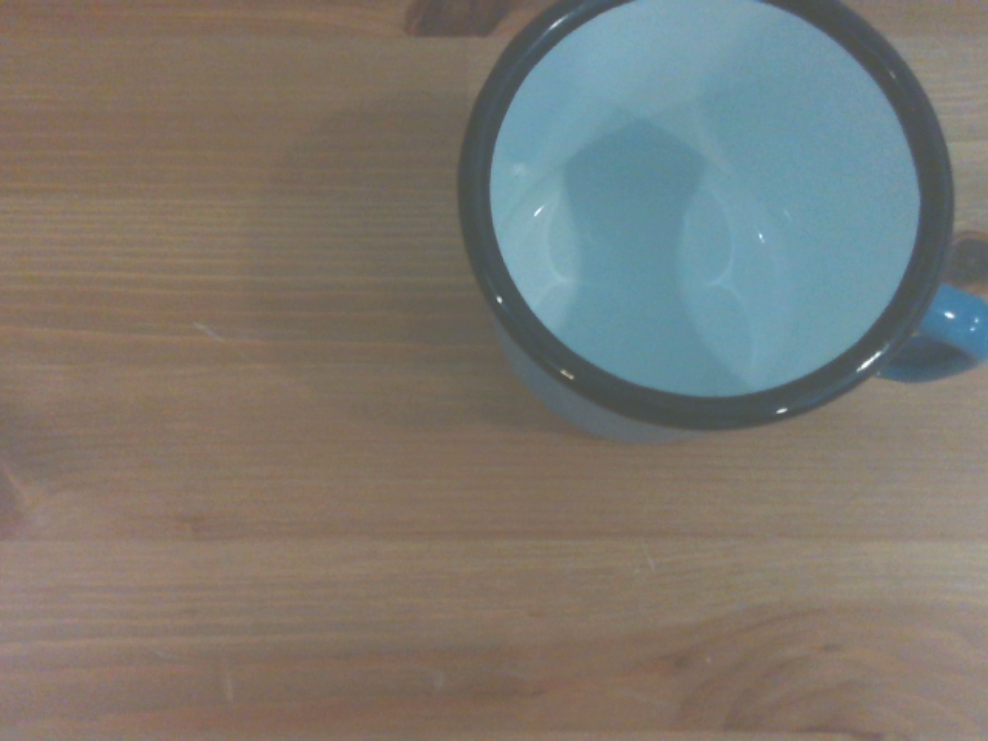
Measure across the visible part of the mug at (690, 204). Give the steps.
Real span ≈ 9.2 cm
Edge pixels: (471, 260), (944, 140)
Span in the image = √((944 − 471)² + (260 − 140)²) = 488 px
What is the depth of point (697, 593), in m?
0.236
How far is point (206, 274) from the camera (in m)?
0.251
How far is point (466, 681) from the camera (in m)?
0.233
